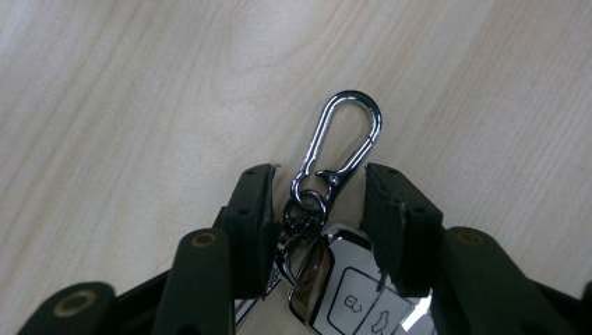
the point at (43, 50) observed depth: 110 mm
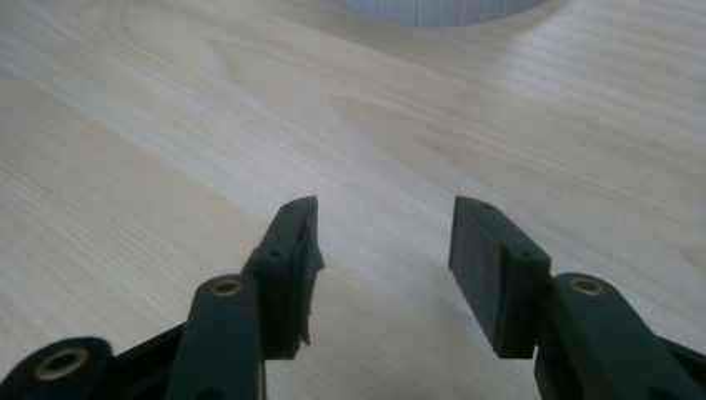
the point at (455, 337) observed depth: 119 mm
